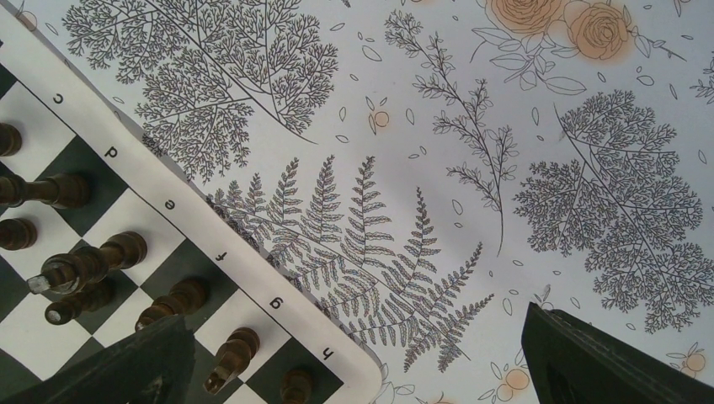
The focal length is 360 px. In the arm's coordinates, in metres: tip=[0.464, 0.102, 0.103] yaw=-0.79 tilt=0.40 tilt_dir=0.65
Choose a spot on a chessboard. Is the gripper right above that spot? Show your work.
Chessboard: pixel (77, 142)
Going straight down, the gripper lands at: (358, 262)
Gap right in the picture ~ -0.140 m
Gap up in the picture ~ 0.063 m
Picture right, in the arm's axes = (cos(yaw), sin(yaw)) = (cos(-0.79), sin(-0.79)) = (0.704, -0.710)
Picture up, in the arm's axes = (-sin(yaw), cos(yaw)) = (0.710, 0.704)
Move = gap right * picture right + gap up * picture up = -0.140 * (0.704, -0.710) + 0.063 * (0.710, 0.704) = (-0.054, 0.144) m
Target = tip + move = (0.464, 0.102) + (-0.054, 0.144) = (0.410, 0.246) m
Length of the move = sqrt((-0.054)**2 + 0.144**2) = 0.154 m
Lined up (within 0.02 m)? 0.154 >= 0.02, so no
